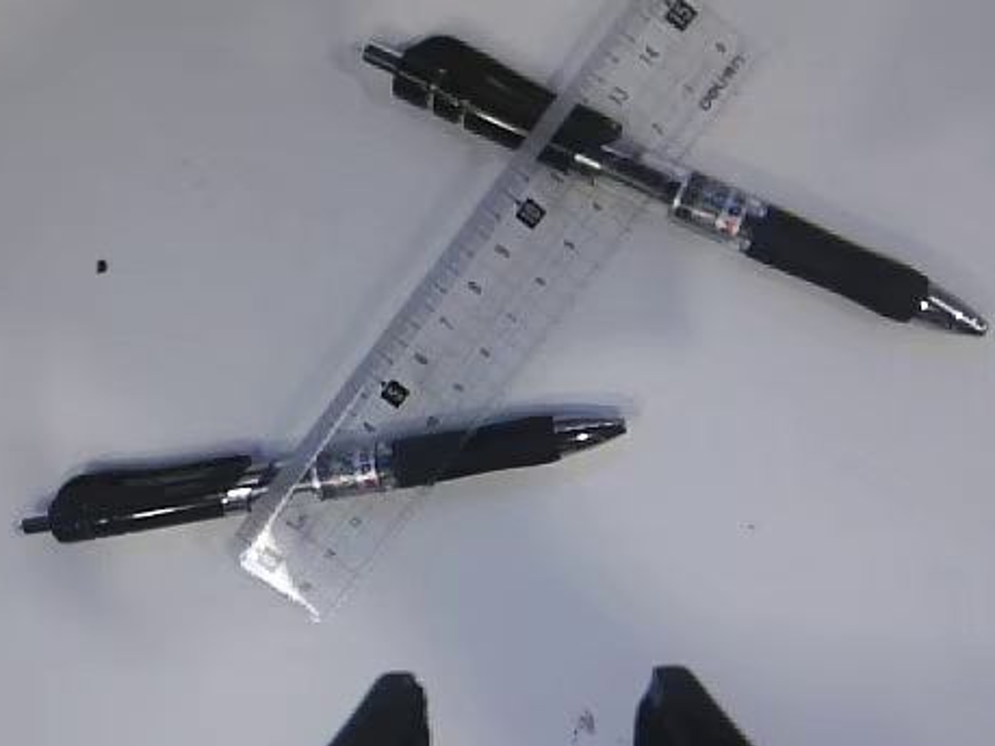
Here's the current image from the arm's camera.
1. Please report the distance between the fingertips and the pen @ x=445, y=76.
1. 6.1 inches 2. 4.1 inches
1. 6.1 inches
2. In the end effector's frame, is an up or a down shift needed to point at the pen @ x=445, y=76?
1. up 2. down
1. up
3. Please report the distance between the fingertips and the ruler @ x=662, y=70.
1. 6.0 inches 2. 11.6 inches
1. 6.0 inches
